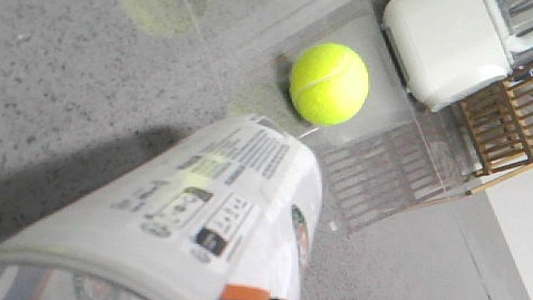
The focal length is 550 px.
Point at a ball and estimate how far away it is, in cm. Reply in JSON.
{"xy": [328, 76], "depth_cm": 41.7}
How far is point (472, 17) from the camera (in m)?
1.039
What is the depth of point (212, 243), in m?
0.117
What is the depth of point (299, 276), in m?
0.164
